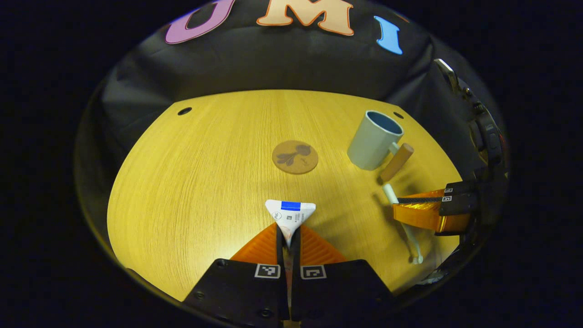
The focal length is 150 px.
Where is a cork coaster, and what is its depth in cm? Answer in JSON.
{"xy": [295, 156], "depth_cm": 27.2}
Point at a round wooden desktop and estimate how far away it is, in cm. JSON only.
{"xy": [191, 182], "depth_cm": 21.5}
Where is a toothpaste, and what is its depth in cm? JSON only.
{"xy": [290, 213], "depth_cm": 12.9}
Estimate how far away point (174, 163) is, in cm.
23.4
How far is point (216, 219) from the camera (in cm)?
18.2
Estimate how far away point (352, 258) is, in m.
0.157
